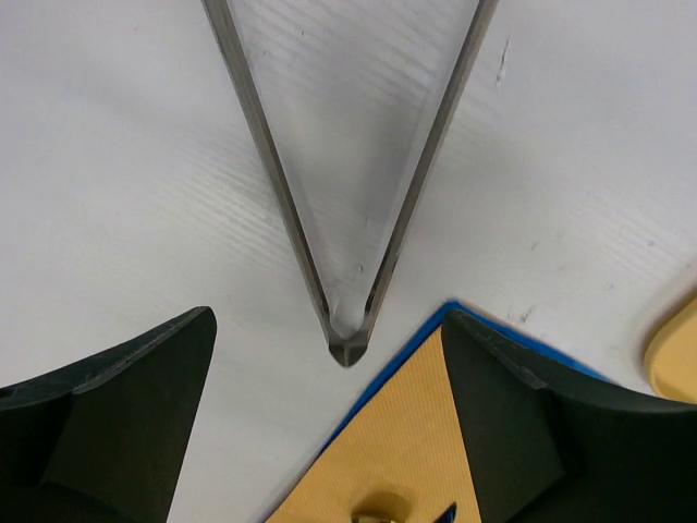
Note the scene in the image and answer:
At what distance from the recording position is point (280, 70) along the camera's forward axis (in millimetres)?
183

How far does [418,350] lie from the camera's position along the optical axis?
24.3cm

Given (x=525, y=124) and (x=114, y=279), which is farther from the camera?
(x=114, y=279)

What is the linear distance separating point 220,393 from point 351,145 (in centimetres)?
17.0

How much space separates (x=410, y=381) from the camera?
0.254m

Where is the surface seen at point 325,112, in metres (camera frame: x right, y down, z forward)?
(-0.009, -0.069, 0.190)

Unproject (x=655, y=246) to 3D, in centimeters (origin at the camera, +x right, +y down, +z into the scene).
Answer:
(16.0, -1.1, 21.6)

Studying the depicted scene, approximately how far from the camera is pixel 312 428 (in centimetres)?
27.5

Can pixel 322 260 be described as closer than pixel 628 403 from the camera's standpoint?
No

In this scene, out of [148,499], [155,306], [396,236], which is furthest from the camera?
[155,306]

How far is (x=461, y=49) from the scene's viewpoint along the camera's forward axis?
17.8cm

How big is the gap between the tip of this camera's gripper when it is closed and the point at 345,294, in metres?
0.082

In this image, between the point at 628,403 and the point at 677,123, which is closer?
the point at 628,403

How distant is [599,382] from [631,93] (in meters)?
0.160

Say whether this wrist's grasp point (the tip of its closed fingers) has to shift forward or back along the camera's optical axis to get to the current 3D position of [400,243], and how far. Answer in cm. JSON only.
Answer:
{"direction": "forward", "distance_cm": 6.8}

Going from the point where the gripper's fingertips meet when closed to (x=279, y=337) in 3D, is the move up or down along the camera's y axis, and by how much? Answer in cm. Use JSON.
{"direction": "down", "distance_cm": 2.3}

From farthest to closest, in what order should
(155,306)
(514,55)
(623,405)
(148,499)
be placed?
(155,306) > (514,55) > (148,499) > (623,405)

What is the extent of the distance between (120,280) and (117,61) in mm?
109

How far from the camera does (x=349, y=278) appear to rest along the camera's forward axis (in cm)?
22.7

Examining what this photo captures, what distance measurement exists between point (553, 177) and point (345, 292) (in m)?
0.118

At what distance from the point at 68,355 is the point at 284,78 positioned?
0.674ft

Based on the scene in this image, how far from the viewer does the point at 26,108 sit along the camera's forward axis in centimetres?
19.2

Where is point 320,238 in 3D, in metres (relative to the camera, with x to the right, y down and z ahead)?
(-0.012, -0.015, 0.217)

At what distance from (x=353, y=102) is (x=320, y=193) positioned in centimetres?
4.4

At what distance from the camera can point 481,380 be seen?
0.356ft

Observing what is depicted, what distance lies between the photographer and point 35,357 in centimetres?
25.3

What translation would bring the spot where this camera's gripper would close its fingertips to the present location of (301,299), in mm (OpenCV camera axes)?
(-18, 0, 83)
